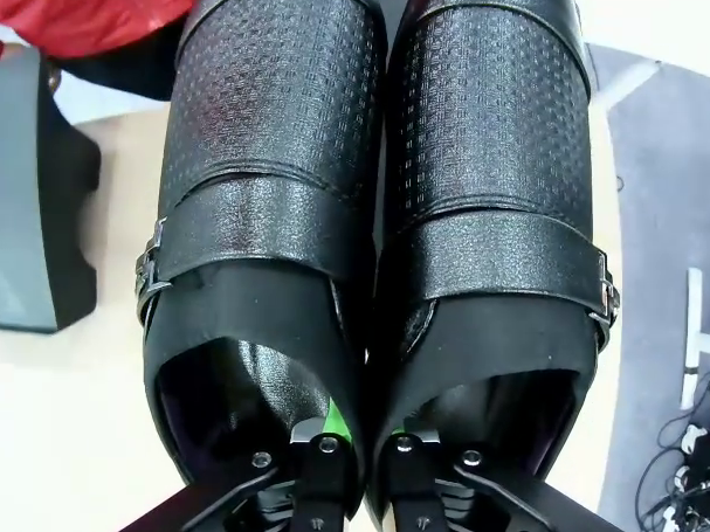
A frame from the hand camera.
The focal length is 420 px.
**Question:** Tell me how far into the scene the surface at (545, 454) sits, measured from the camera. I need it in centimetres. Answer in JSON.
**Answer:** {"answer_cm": 12.2}

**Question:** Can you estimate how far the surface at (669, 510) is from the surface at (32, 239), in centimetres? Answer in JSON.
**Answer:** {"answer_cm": 189.2}

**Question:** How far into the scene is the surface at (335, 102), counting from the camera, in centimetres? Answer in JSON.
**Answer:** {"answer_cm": 12.5}

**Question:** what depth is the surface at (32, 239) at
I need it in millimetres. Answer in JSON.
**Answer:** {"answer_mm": 276}

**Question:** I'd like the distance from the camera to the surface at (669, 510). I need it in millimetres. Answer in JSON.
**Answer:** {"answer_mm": 1076}

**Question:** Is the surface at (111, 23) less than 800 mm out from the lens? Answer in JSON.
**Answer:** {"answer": true}

